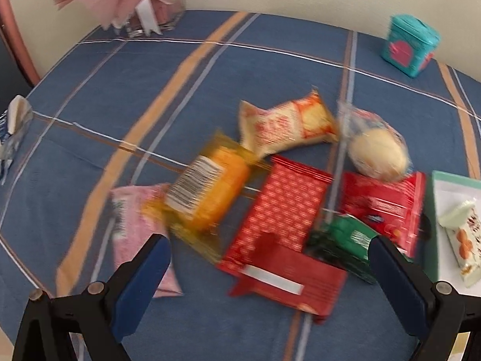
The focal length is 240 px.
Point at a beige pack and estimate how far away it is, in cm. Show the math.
Location: (289, 126)
Edges: (239, 131), (332, 116)
Size in the image = √((332 - 239)² + (131 - 116)²) = 94 px
Real size ≈ 9.7 cm
Depth = focal length · real size / size in the image = 240 · 9.7 / 94 = 24.8 cm
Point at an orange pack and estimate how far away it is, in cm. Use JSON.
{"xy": [210, 193], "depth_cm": 17.4}
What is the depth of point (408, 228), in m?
0.169
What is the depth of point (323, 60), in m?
0.333
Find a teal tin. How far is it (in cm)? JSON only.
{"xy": [411, 45], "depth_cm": 29.6}
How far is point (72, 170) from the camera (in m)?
0.229
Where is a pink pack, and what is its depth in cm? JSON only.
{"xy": [135, 225], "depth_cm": 16.9}
